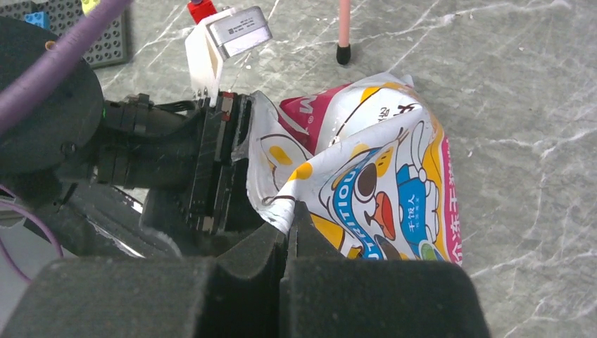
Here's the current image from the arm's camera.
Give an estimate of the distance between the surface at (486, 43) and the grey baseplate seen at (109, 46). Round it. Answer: 54 cm
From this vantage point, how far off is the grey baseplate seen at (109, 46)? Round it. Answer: 46 cm
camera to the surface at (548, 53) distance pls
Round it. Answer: 39 cm
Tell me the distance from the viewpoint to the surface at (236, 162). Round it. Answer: 21 cm
